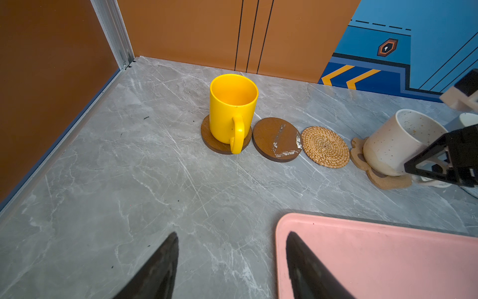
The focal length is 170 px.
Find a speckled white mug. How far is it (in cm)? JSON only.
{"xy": [405, 146], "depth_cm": 28.0}
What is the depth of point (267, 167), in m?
0.328
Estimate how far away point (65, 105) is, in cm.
37.0
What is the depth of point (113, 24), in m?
0.445
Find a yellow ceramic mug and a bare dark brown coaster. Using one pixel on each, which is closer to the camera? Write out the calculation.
Yellow ceramic mug: pixel (234, 91), depth ≈ 31.6 cm
Bare dark brown coaster: pixel (276, 136), depth ≈ 36.2 cm
Comparison: 31.6 < 36.2
Closer: yellow ceramic mug
